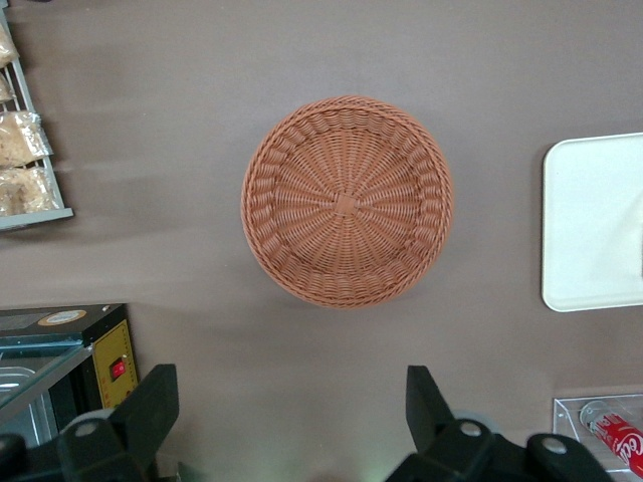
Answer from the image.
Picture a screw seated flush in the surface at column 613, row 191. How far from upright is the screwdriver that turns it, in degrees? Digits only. 0
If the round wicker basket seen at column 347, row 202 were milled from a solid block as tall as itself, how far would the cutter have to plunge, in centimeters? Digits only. 5
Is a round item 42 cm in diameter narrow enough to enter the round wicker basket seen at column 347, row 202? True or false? false
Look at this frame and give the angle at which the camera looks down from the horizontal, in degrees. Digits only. 79
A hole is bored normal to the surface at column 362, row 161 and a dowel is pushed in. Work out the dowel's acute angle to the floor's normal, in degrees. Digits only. 1
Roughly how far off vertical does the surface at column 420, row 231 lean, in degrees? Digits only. 38
